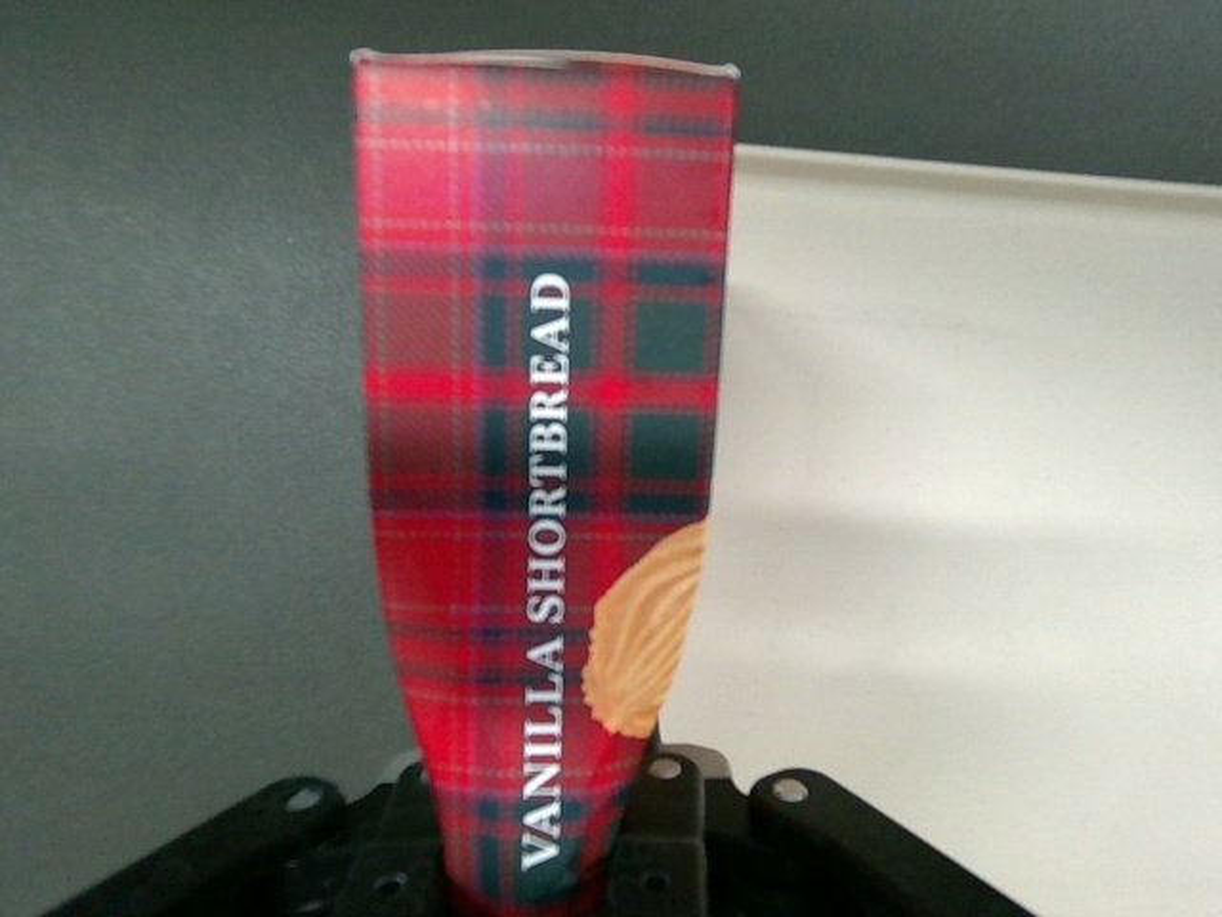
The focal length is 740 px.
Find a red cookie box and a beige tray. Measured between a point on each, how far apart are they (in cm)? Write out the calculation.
Red cookie box: at (547, 480), depth ≈ 8.8 cm
Beige tray: at (953, 533), depth ≈ 24.3 cm
Difference across the image ≈ 12.1 cm
Depth difference = 24.3 - 8.8 = 15.5 cm
Distance = sqrt(difference across the image^2 + depth difference^2) = sqrt(12.1^2 + 15.5^2) = 19.7 cm
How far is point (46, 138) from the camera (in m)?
0.21
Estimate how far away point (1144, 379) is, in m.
0.24
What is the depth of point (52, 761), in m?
0.22
